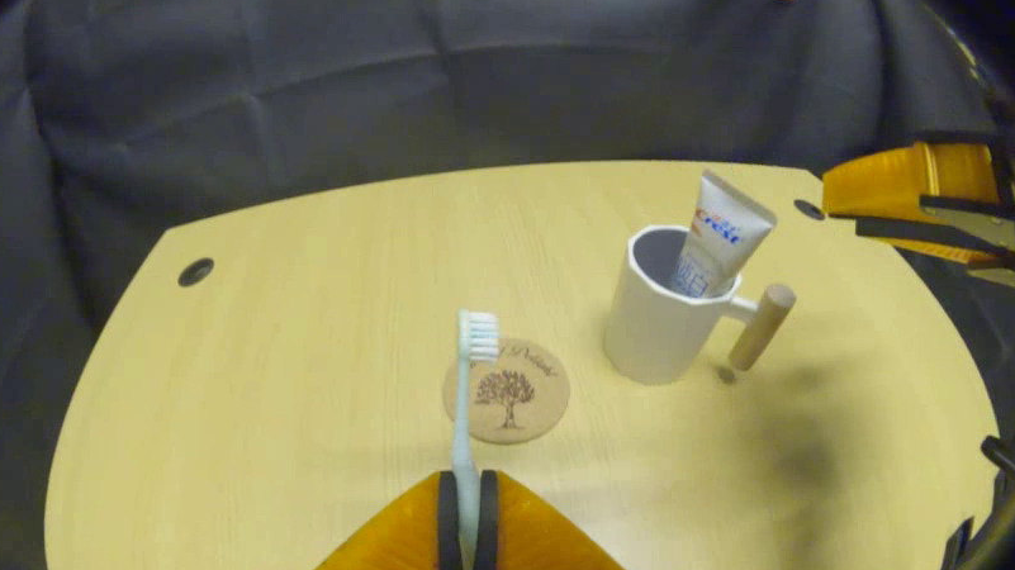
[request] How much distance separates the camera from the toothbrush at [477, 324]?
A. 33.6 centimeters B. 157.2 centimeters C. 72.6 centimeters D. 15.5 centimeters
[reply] D
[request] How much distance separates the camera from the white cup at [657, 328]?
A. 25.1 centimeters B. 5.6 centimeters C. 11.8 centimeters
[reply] A
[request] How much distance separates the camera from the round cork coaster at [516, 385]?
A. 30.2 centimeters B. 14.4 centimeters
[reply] A
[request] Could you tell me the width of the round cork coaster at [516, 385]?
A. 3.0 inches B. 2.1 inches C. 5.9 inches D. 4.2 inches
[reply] A
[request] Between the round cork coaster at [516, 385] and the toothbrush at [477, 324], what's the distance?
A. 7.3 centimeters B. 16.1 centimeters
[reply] B
